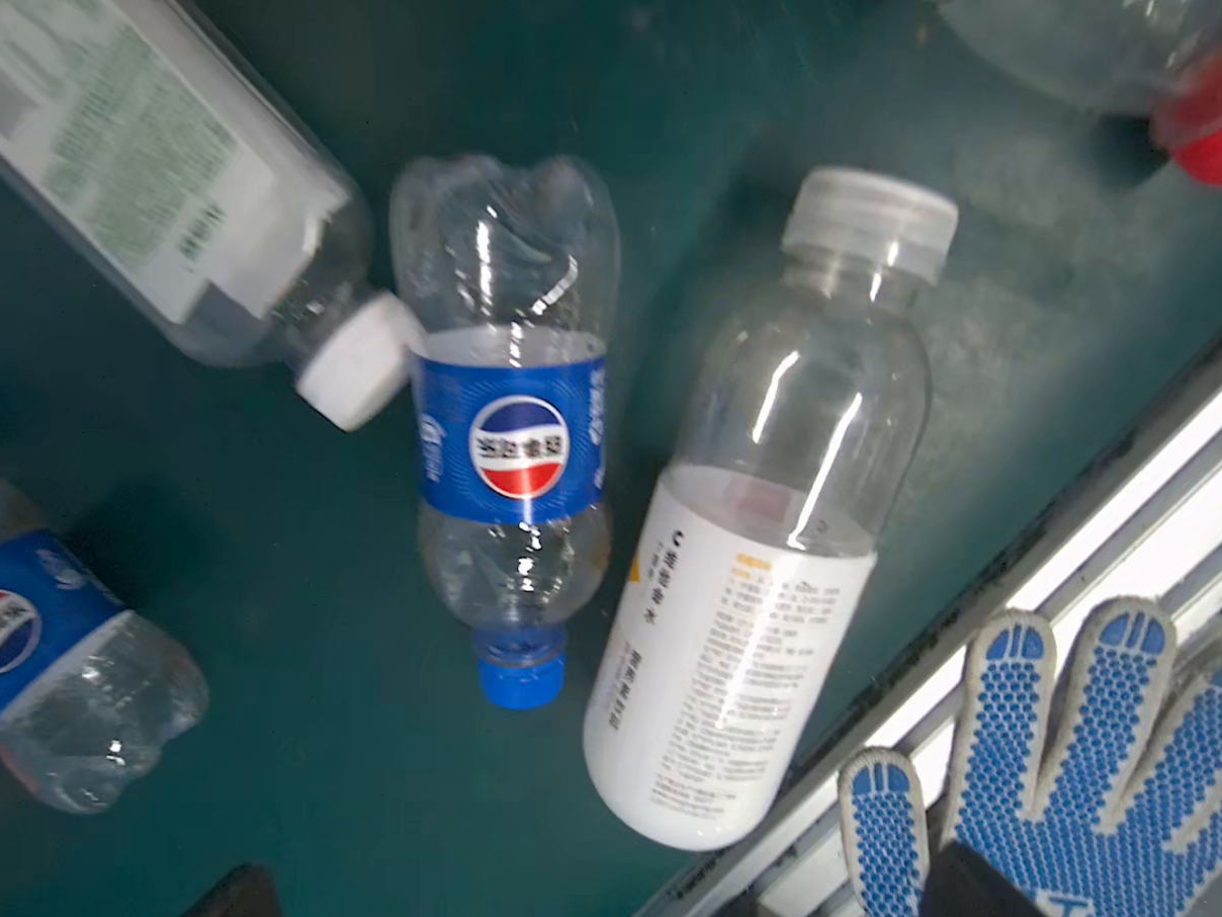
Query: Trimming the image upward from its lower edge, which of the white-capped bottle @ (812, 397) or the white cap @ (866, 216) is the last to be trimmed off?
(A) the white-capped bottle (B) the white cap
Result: B
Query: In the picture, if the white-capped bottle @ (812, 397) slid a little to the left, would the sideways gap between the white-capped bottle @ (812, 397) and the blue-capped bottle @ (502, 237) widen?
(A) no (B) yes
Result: A
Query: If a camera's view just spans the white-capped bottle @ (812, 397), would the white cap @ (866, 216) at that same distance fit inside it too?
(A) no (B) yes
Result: B
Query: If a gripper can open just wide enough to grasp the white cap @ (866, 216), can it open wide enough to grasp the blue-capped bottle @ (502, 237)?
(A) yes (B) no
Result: B
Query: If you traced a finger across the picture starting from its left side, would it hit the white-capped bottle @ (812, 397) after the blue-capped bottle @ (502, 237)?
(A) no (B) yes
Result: B
